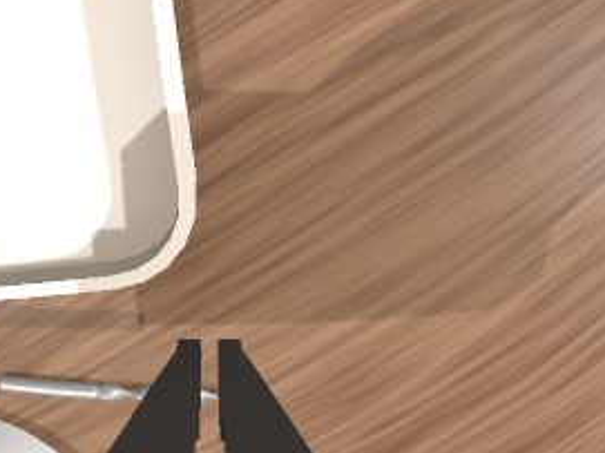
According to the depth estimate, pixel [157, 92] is 12.1 cm from the camera.
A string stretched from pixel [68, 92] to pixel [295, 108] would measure 6.2 cm.
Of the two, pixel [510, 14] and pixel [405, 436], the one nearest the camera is pixel [510, 14].
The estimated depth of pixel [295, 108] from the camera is 13.3 cm.
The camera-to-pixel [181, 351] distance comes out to 12.9 cm.
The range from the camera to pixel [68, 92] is 11.6 cm.
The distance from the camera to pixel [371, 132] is 14.0 cm.
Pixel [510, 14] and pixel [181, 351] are 13.8 cm apart.
